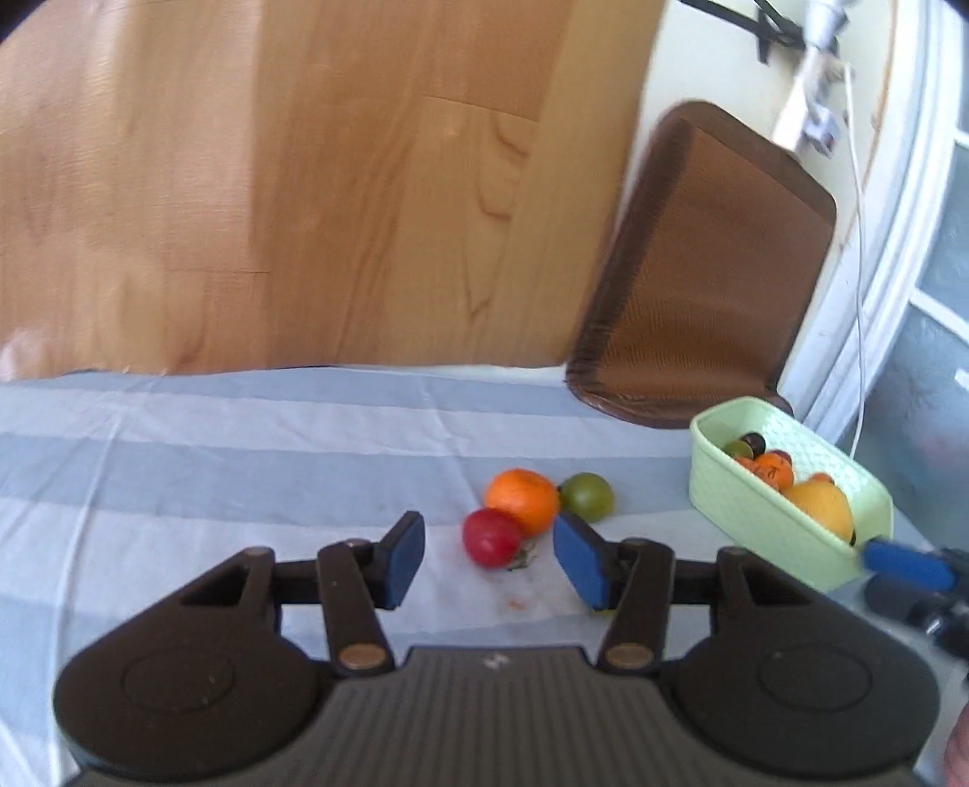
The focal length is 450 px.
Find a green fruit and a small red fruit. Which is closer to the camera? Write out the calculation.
Green fruit: at (587, 496), depth ≈ 24.3 cm
Small red fruit: at (489, 531), depth ≈ 19.7 cm
Depths: 19.7 < 24.3
Closer to the camera: small red fruit
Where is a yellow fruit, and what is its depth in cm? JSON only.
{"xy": [822, 501], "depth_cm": 22.5}
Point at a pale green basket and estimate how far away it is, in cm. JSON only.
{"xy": [728, 493], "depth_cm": 26.3}
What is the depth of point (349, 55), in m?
0.221
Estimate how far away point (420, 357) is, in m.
0.384
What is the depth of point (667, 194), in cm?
34.1
